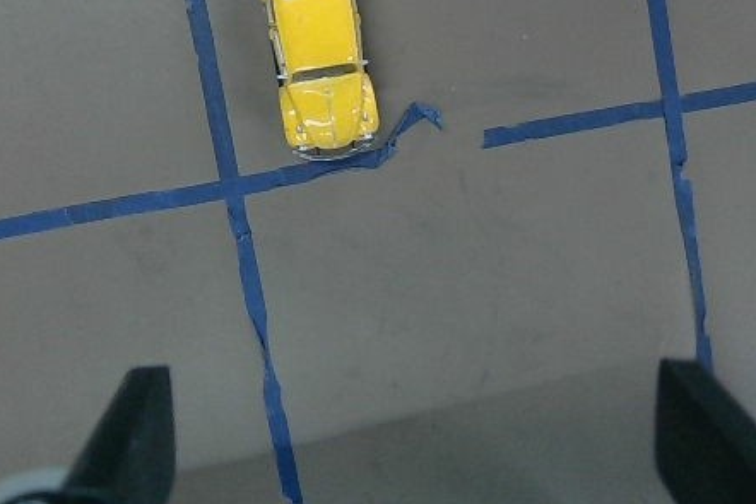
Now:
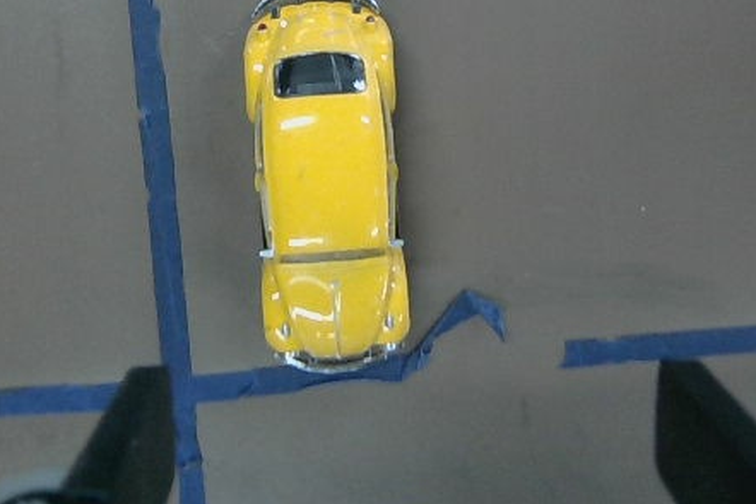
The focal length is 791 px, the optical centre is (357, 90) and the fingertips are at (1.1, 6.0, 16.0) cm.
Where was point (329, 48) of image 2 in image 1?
out of view
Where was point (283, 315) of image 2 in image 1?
[297, 122]
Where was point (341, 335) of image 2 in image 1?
[335, 133]
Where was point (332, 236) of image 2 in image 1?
[324, 61]
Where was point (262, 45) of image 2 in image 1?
out of view
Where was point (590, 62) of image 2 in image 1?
out of view
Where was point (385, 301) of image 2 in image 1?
[361, 104]
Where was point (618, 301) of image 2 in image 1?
[515, 100]
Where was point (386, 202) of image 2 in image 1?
[355, 36]
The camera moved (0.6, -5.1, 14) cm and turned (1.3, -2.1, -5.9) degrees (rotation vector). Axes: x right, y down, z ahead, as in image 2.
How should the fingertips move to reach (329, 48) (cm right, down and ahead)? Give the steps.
Match in image 1: out of view, so can't triangulate
Depth ≈ 23.9 cm
Right of the camera = (x - centre x) * depth / focal length = (329 - 357) * 23.9 / 791 = -0.8 cm
Down from the camera = (y - centre y) * depth / focal length = (48 - 90) * 23.9 / 791 = -1.3 cm
Offset = (right, down, depth) - fingertips = (-0.8, -1.3, 23.9) - (1.1, 6.0, 16.0) = (-1.9, -7.3, 7.9) cm
If I closed now, would that point be between the fingertips? no
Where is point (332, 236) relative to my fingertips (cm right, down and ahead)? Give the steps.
Match in image 1: (324, 61)
Lens distortion: small
Without the rotation = (324, 61) rotated by (-1.3, 2.1, 5.9) degrees = (355, 77)
Shift in y = 77 - 236 = -159 px
Pixels from centre = 77 - 90 = -13 px
Depth = (focal length * move down - pixels from centre * move ahead) / shift = (791 * (-5.1) - (-13) * 14) / (-159) = (-4034.1 - (-182)) / (-159) = -3852.1 / (-159) = 24.2 cm
Right of the camera = (x - centre x) * depth / focal length = (332 - 357) * 24.2 / 791 = -0.8 cm
Down from the camera = (y - centre y) * depth / focal length = (236 - 90) * 24.2 / 791 = 4.5 cm
Offset = (right, down, depth) - fingertips = (-0.8, 4.5, 24.2) - (1.1, 6.0, 16.0) = (-1.9, -1.5, 8.2) cm
If I closed now, would that point be between the fingertips? no
